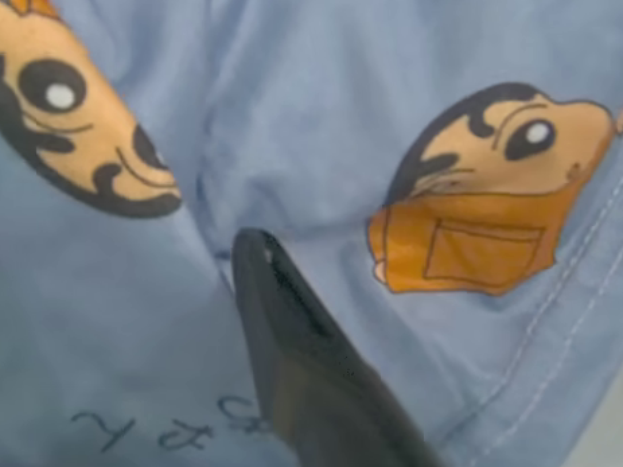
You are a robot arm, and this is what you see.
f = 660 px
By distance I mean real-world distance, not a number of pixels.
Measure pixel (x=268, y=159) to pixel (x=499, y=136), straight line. 3 cm
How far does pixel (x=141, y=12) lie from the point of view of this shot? 9 cm
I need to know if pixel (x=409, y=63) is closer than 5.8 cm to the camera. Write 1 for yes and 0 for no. 0
